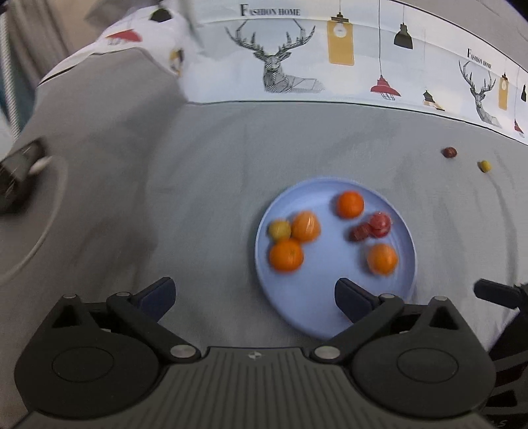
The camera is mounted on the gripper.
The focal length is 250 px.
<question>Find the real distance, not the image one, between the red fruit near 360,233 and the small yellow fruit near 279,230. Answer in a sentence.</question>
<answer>The distance from the red fruit near 360,233 to the small yellow fruit near 279,230 is 4.0 inches.</answer>
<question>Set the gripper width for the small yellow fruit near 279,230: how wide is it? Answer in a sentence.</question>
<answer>The width of the small yellow fruit near 279,230 is 1.0 inches.</answer>
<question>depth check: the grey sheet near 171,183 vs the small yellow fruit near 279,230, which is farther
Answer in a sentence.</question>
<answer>Of the pair the grey sheet and the small yellow fruit near 279,230, the one farther out is the grey sheet.</answer>
